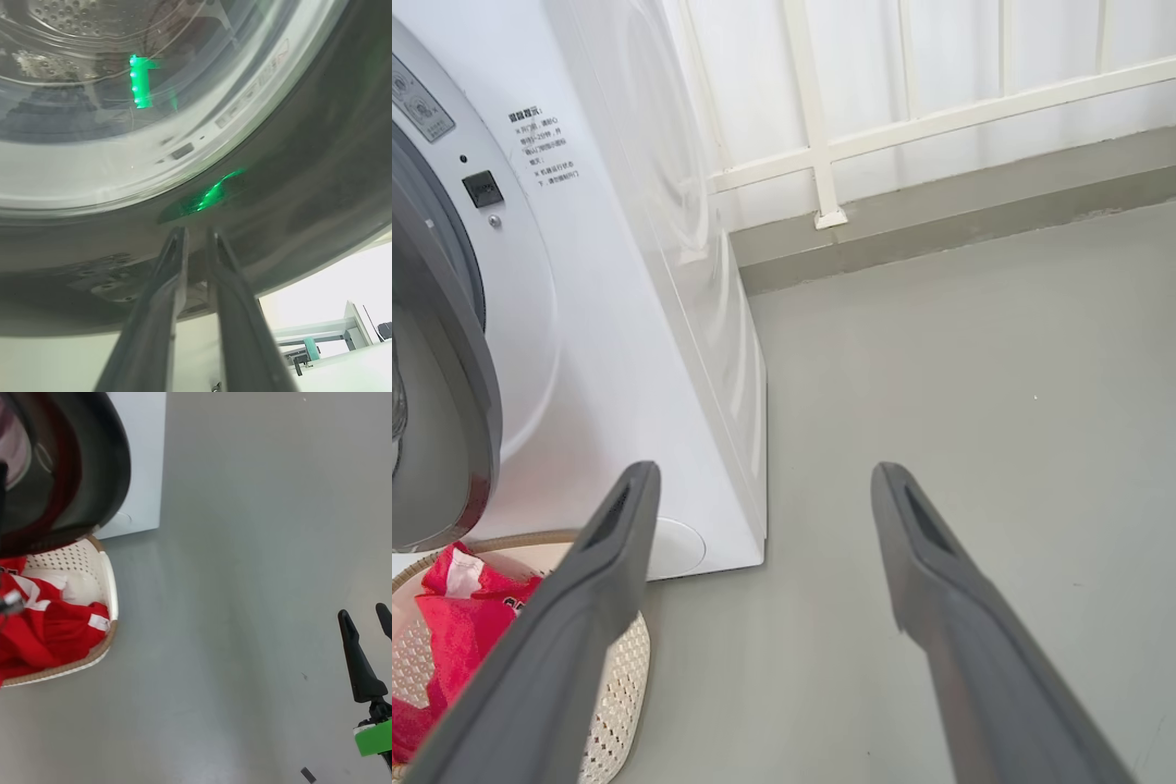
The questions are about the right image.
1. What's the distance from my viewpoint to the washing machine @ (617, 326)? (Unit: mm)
432 mm
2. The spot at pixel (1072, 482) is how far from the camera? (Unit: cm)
65.9 cm
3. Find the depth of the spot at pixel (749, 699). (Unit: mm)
514 mm
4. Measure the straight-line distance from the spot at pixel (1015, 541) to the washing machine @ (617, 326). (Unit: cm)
48.6 cm
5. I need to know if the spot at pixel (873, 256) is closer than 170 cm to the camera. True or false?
True
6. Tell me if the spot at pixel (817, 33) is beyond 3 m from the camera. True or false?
False
